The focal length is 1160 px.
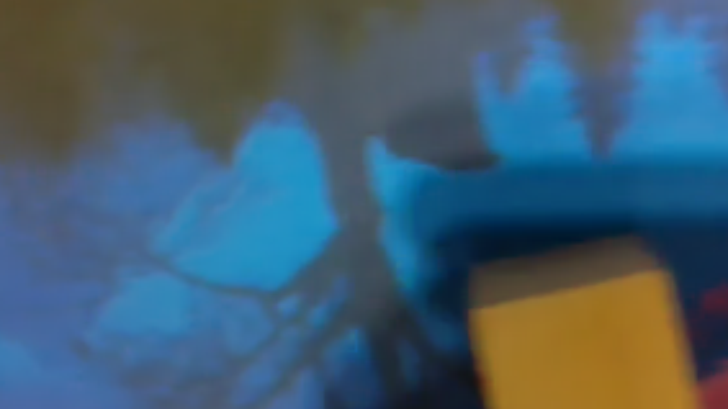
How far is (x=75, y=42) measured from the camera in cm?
33.4

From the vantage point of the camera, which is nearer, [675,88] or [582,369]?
[582,369]

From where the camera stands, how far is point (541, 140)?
0.322 meters

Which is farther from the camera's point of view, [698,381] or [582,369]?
[698,381]

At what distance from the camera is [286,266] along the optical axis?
336 mm

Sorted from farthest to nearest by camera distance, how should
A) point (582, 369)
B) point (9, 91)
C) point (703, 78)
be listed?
point (9, 91)
point (703, 78)
point (582, 369)

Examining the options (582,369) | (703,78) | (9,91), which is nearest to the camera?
(582,369)

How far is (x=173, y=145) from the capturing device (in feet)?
1.098

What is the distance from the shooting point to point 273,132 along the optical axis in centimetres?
33.1

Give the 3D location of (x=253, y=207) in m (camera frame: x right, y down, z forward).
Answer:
(-0.032, 0.001, 0.334)

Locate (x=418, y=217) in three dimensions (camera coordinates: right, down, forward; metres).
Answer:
(0.015, 0.004, 0.329)

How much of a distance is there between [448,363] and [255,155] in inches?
3.21

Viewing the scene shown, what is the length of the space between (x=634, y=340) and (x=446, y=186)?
0.075 m

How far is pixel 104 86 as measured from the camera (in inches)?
13.18

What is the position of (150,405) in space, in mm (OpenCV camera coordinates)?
(-63, 60, 347)

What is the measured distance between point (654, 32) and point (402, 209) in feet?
0.278

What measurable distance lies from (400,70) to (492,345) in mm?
86

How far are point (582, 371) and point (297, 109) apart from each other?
110 mm

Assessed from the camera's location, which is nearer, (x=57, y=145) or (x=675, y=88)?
(x=675, y=88)

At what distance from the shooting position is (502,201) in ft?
1.068

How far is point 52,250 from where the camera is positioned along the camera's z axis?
0.344 meters

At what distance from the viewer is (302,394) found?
34.1cm

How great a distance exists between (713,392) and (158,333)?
161 millimetres
